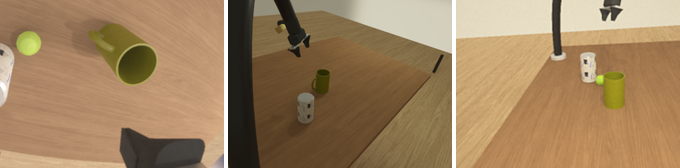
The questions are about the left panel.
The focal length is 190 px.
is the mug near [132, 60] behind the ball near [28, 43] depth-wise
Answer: Yes
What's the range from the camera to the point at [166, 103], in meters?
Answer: About 0.543m
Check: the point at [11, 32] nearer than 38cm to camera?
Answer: Yes
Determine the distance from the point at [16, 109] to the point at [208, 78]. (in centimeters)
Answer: About 56.1cm
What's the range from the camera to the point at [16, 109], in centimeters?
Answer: About 38.0cm
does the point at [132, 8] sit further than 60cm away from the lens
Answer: No
